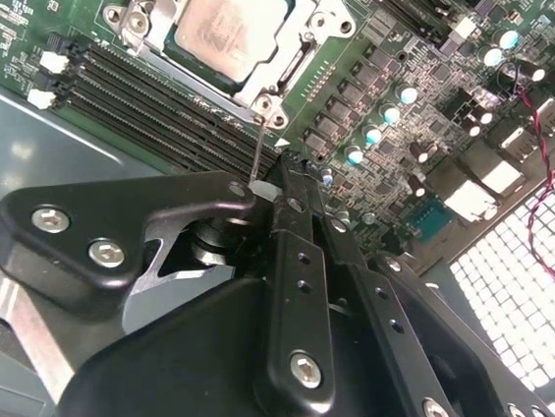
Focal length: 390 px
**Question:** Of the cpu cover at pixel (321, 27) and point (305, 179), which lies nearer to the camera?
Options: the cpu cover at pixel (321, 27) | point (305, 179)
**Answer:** point (305, 179)

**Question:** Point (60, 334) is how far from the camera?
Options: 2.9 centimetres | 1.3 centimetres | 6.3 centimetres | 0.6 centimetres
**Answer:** 6.3 centimetres

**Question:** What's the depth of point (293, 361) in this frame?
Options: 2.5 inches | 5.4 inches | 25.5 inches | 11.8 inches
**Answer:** 2.5 inches

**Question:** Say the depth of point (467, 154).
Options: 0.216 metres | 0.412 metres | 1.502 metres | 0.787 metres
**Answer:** 0.216 metres

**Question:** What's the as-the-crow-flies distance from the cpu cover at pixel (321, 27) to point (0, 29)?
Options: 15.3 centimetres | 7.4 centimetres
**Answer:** 15.3 centimetres

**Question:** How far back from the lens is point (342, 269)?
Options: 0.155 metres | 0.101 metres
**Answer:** 0.101 metres

